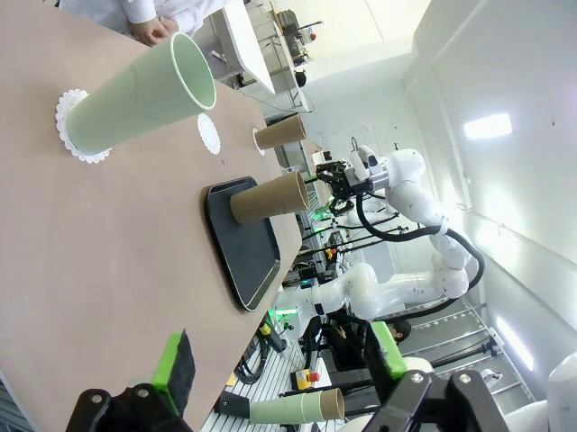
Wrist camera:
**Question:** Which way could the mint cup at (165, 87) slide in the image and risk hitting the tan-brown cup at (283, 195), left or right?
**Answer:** right

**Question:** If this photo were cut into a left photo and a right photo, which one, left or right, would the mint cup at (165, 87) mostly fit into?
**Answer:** left

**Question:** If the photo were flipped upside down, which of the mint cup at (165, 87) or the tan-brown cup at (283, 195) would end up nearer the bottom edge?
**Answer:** the mint cup

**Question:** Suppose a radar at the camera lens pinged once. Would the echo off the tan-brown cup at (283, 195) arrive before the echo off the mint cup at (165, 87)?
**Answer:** no

